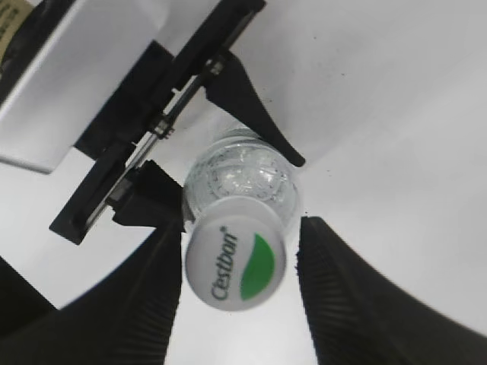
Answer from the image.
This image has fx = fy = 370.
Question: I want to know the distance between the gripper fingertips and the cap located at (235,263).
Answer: About 1.5 centimeters.

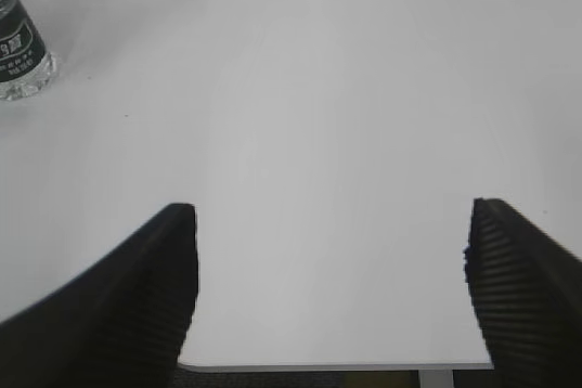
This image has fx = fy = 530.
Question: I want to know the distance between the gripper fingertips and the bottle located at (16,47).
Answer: About 39.0 centimeters.

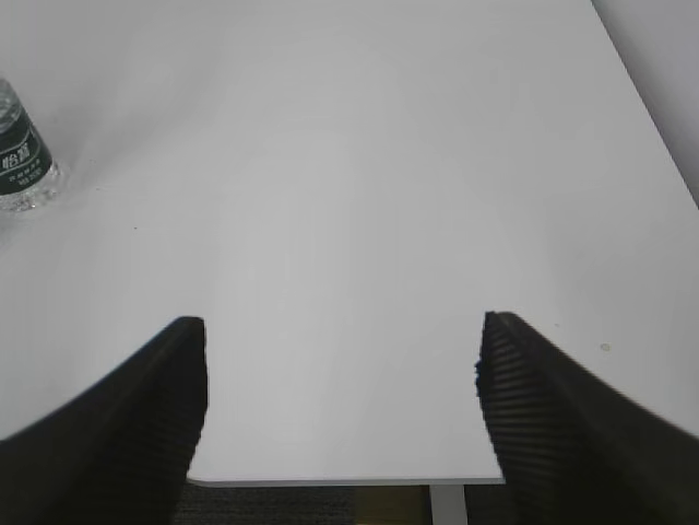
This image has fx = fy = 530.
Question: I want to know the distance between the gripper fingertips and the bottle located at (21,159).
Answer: About 38.7 centimeters.

